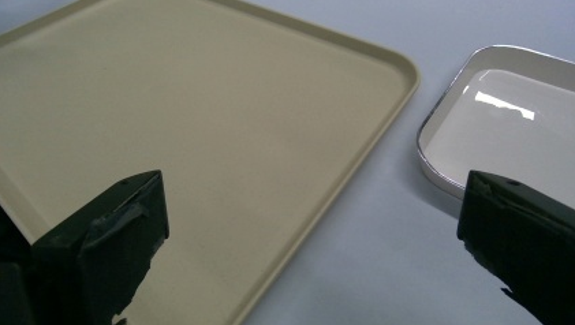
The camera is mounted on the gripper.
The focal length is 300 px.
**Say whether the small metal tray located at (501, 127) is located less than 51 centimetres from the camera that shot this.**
yes

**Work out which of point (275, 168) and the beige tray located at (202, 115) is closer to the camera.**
point (275, 168)

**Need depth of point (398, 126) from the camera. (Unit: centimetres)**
~21.5 centimetres

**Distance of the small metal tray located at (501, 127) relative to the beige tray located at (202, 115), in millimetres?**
~219 millimetres

